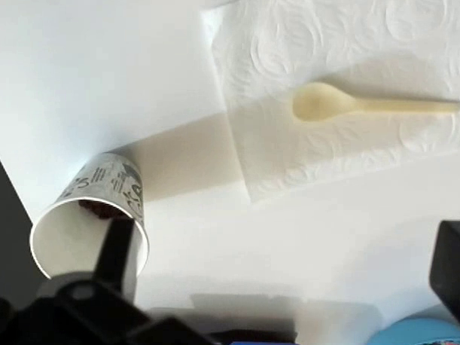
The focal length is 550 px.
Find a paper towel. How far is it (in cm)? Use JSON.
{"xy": [431, 24], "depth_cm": 44.9}
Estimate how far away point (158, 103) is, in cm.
48.3
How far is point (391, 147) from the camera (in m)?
0.49
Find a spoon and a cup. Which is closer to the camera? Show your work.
Spoon: at (320, 102), depth ≈ 47.5 cm
Cup: at (102, 196), depth ≈ 41.0 cm
Depths: 41.0 < 47.5
Answer: cup
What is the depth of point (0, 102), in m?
0.49
